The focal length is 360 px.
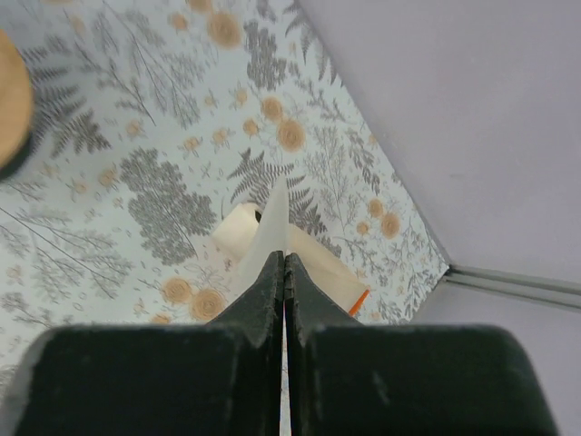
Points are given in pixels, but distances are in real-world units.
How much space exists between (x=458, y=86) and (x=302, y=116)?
19.1 centimetres

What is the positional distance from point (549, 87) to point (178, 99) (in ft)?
1.257

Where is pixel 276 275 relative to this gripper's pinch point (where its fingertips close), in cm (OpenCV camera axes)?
(-0.2, 0.1, -3.4)

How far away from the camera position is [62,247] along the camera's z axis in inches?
13.65

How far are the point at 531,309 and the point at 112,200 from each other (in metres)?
0.592

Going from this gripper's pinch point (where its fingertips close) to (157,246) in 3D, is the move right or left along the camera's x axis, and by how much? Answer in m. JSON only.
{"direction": "left", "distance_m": 0.142}

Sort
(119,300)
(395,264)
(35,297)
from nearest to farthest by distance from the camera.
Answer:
1. (35,297)
2. (119,300)
3. (395,264)

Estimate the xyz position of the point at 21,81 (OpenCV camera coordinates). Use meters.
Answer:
(-0.162, -0.083, 0.212)

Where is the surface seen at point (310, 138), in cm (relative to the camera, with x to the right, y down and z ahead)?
(2.8, -10.9, 48.1)

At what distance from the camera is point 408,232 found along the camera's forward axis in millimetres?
578

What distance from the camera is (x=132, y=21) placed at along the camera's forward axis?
0.372 metres

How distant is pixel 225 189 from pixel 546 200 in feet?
1.291

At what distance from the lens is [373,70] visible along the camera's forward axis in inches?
18.55

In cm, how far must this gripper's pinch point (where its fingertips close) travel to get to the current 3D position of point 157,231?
27.9

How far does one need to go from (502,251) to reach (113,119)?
1.856 ft

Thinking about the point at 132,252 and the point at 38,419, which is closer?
the point at 38,419

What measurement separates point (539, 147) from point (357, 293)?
10.47 inches

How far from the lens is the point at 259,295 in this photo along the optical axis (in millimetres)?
97

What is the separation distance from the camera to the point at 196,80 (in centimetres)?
40.6

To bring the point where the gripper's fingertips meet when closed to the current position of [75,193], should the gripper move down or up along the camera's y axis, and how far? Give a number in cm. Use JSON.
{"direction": "up", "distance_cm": 4.3}

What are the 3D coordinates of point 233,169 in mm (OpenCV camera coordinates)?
(-67, -60, 431)

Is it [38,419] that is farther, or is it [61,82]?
[61,82]

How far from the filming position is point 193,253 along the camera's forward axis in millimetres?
410

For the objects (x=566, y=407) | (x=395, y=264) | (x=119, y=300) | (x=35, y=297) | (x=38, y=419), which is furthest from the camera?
(x=395, y=264)

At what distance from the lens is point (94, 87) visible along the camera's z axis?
35.7cm

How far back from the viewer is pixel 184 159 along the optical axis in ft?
1.319

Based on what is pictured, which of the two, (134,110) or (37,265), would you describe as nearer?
(37,265)
